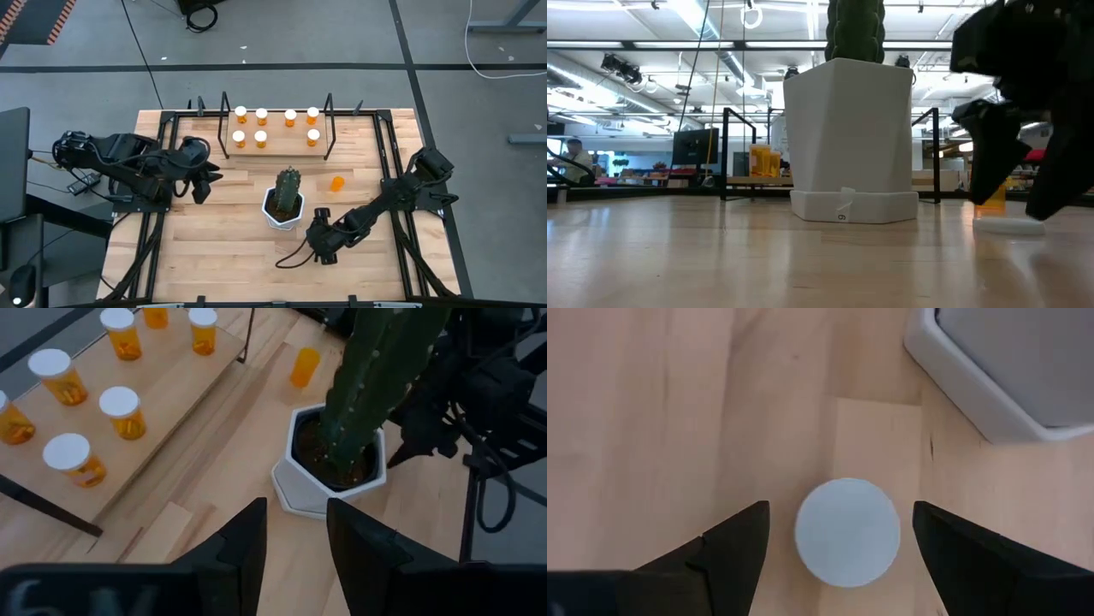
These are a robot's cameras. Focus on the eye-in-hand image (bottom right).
What's the depth of the surface at 686,515 in this frame?
(A) 11.9 cm
(B) 4.4 cm
(C) 7.2 cm
A
How far away does the surface at 1027,378 sit from the point where this was shot?
(A) 10.1 cm
(B) 5.9 cm
A
How much distance separates the camera from the surface at 579,327?
(A) 3.6 cm
(B) 12.4 cm
(C) 6.7 cm
B
